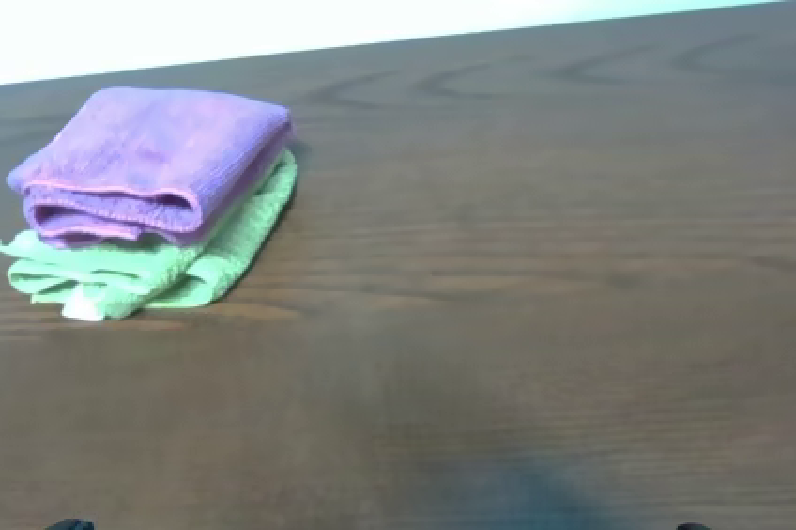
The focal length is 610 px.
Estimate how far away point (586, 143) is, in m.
0.408
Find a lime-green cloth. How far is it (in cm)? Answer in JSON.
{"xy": [111, 279], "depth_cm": 31.0}
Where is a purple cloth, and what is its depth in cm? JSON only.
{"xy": [160, 153], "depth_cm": 31.0}
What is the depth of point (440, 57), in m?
0.522
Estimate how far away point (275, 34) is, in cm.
55.9
